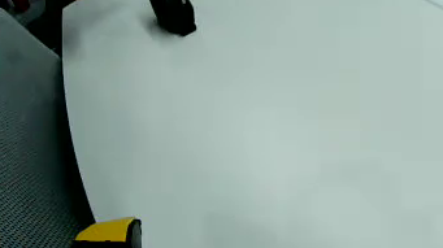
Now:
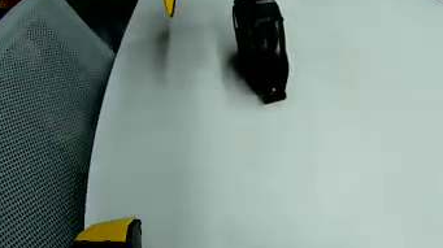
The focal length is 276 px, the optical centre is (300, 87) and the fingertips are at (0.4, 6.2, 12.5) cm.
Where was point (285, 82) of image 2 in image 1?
[193, 20]
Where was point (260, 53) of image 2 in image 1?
[172, 5]
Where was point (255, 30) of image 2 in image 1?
out of view
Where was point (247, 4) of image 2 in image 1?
out of view
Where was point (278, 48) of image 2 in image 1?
out of view
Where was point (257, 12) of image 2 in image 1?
out of view
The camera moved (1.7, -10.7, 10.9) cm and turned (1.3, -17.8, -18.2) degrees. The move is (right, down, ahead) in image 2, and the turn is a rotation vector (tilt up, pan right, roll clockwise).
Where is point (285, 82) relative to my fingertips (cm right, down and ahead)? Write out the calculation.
Match in image 1: (193, 20)
Lens distortion: too large to triangulate
Estimated depth ≈ 27.6 cm
Right of the camera = (x − centre x) × depth / focal length = (285 − 300) × 27.6 / 276 = -1.5 cm
Down from the camera = (y − centre y) × depth / focal length = (82 − 87) × 27.6 / 276 = -0.5 cm
From the fingertips = (right, down, depth) − fingertips = (-1.5, -0.5, 27.6) − (0.4, 6.2, 12.5) = (-1.9, -6.7, 15.1) cm
Would closing now pinch that exact spot? no
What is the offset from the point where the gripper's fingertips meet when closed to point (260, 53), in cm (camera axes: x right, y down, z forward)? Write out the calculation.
Match in image 1: (172, 5)
Lens distortion: too large to triangulate
Estimated depth ≈ 26.6 cm
Right of the camera = (x − centre x) × depth / focal length = (260 − 300) × 26.6 / 276 = -3.9 cm
Down from the camera = (y − centre y) × depth / focal length = (53 − 87) × 26.6 / 276 = -3.3 cm
From the fingertips = (right, down, depth) − fingertips = (-3.9, -3.3, 26.6) − (0.4, 6.2, 12.5) = (-4.3, -9.5, 14.1) cm
Would closing now pinch that exact spot? no
